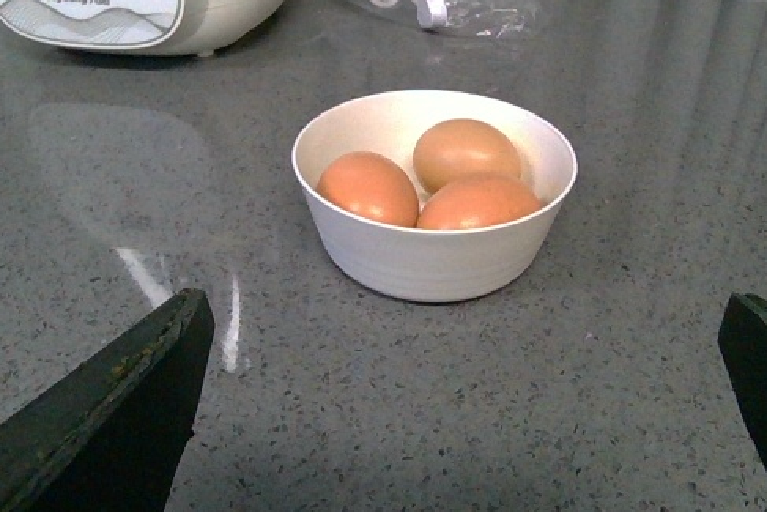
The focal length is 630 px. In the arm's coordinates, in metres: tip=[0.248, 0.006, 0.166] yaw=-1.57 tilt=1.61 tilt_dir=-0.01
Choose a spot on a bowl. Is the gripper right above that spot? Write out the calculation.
Bowl: pixel (435, 246)
Going straight down, the gripper lands: below the picture
Offset right in the picture ≈ 0.002 m
Offset up in the picture ≈ 0.106 m
Picture right, in the arm's axes = (cos(yaw), sin(yaw)) = (cos(-1.57), sin(-1.57)) = (0.001, -1.000)
Picture up, in the arm's axes = (-sin(yaw), cos(yaw)) = (1.000, 0.001)
Move = offset right × picture right + offset up × picture up = 0.002 × (0.001, -1.000) + 0.106 × (1.000, 0.001) = (0.106, -0.002) m
New position = tip + move = (0.248, 0.006) + (0.106, -0.002) = (0.354, 0.004) m
Length of the move = √(0.106² + (-0.002)²) = 0.106 m
Lined up (within 0.02 m)? 0.106 ≥ 0.02, so no
